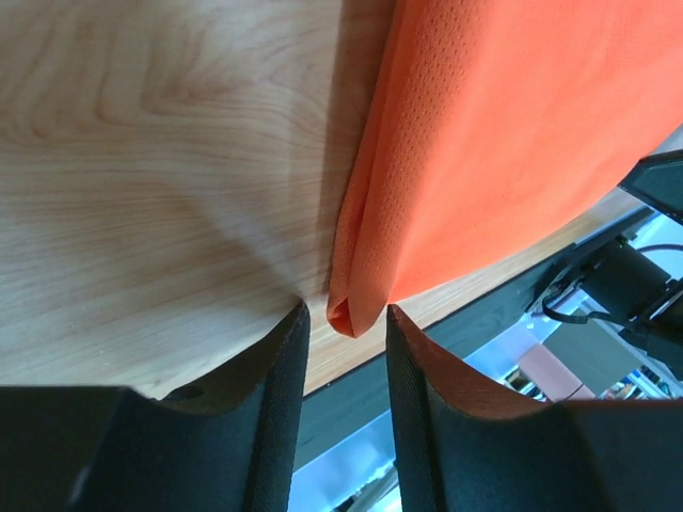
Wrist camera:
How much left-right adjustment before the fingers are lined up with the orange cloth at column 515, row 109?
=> 5.3 centimeters to the right
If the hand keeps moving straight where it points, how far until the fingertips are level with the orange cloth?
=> 3.9 centimeters
